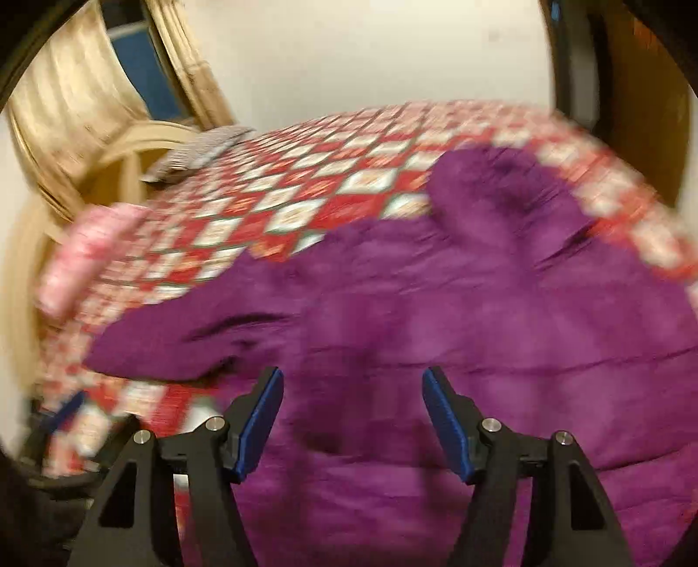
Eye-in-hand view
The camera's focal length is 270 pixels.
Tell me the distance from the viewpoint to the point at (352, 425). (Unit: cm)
Roughly 14.8 cm from the viewpoint.
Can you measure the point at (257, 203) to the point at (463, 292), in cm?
I get 41.1 cm.
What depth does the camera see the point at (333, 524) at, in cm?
Maybe 10.8 cm.
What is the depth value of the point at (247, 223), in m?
Depth: 0.407 m.
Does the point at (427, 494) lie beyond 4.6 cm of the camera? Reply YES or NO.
YES
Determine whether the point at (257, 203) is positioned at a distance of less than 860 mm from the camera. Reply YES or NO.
YES
